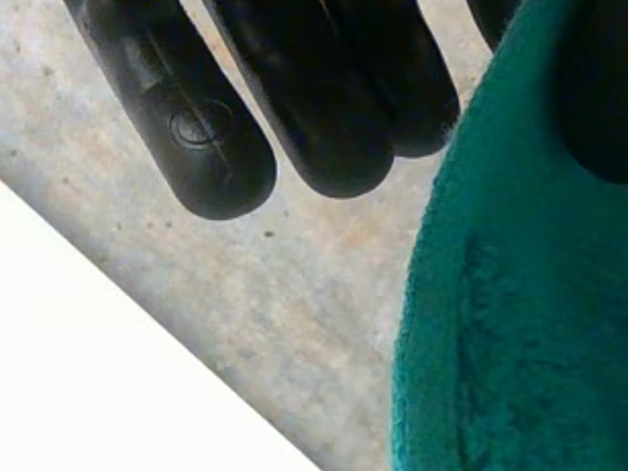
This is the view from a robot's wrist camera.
Input: Need depth of the spot at pixel x=421, y=164 from the camera. (in centimetres)
Output: 65.4 centimeters
Input: Is the spot at pixel x=278, y=190 more distant from the camera than 30 centimeters? Return a boolean.
Output: True
Input: What's the depth to the spot at pixel x=241, y=339, in centimetres?
Output: 70.9 centimeters
Input: Estimate depth: the spot at pixel x=325, y=419. (in centimetres)
Output: 69.3 centimeters
Input: Guess how far the spot at pixel x=92, y=290 is from the lens. (in centimetres)
Output: 72.0 centimeters
